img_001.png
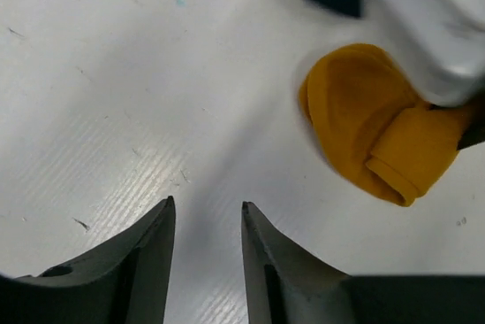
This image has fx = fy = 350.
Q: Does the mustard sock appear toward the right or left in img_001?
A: right
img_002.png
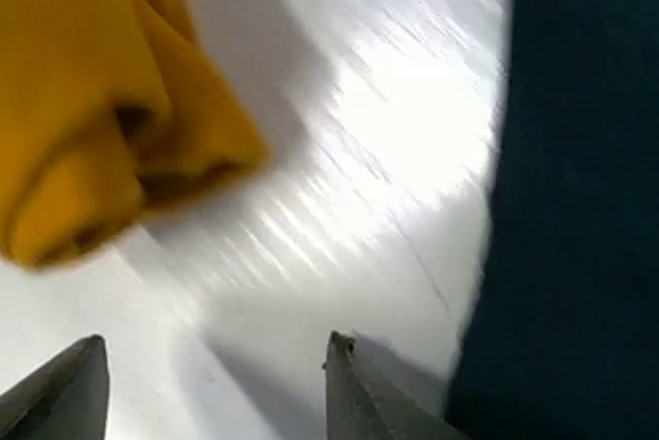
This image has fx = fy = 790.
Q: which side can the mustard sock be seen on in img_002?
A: left
